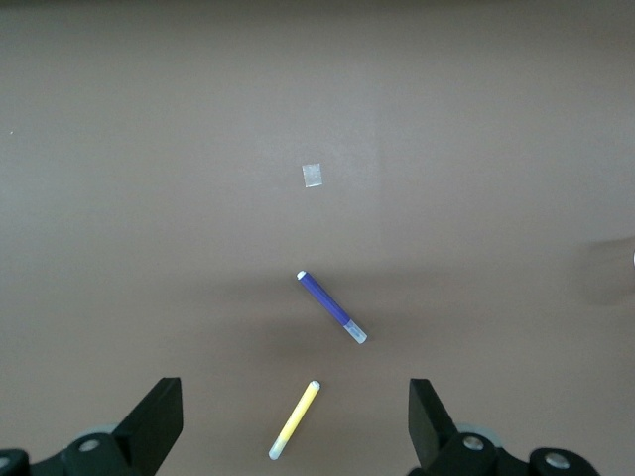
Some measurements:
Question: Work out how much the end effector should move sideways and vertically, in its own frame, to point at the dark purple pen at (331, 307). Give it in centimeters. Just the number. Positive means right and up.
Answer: [2.5, -6.2]

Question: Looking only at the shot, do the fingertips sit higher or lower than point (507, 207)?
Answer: lower

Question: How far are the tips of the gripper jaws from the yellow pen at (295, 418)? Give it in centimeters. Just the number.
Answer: 43.2

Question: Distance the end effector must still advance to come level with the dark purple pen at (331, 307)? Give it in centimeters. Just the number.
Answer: 36.8

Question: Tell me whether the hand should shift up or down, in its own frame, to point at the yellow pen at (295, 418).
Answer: down

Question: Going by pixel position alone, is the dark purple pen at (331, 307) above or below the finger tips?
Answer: above

